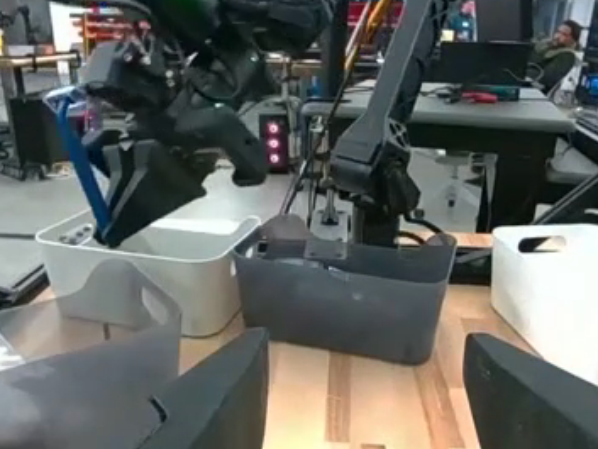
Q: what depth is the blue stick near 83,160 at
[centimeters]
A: approx. 42.1 cm
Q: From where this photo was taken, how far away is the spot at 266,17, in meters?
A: approx. 0.455 m
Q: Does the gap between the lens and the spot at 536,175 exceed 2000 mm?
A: no
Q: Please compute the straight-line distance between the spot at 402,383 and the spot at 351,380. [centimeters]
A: approx. 4.2 cm
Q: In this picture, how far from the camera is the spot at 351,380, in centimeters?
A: approx. 44.9 cm
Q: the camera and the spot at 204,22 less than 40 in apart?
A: yes
